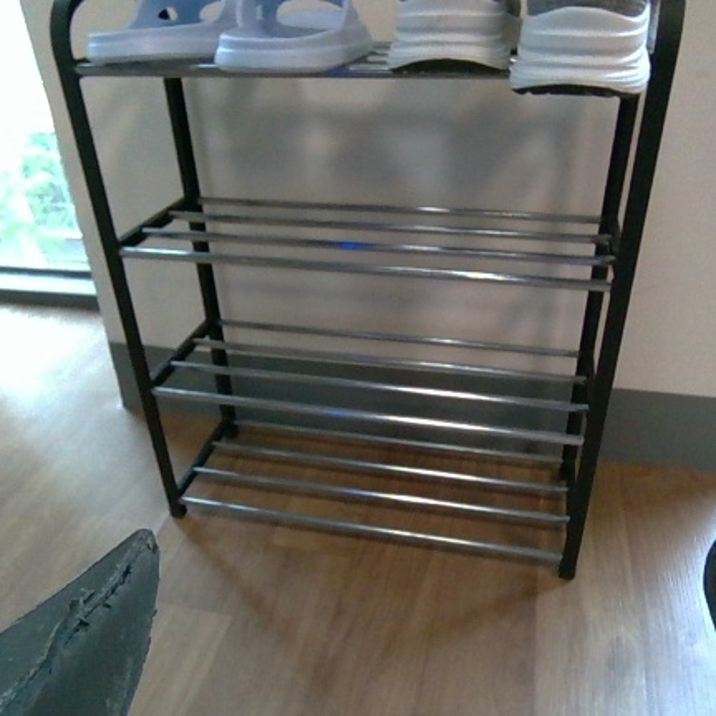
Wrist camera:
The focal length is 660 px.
TCP to the sneaker near x=579, y=42 along tool axis (mm): 418
in-plane offset from the gripper axis to the sneaker near x=579, y=42 (mm): right 123 and up 61
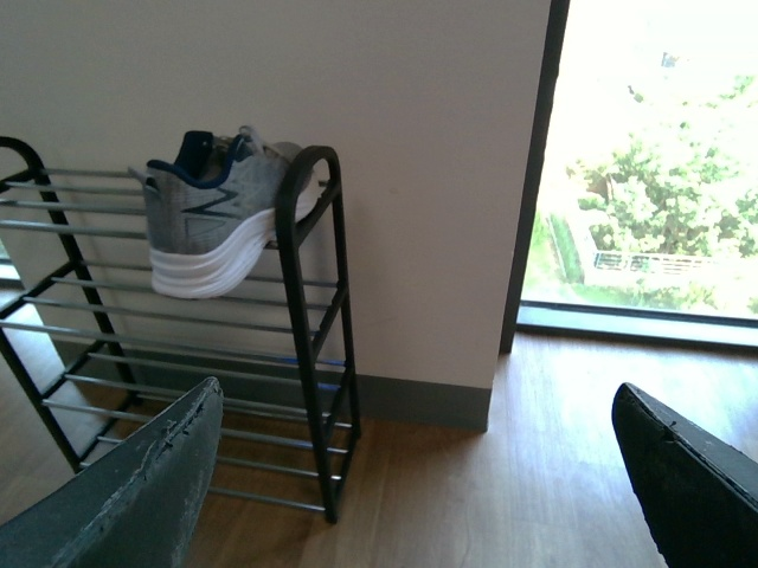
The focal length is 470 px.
TCP to the sneaker near x=209, y=200 along tool axis (mm): 311
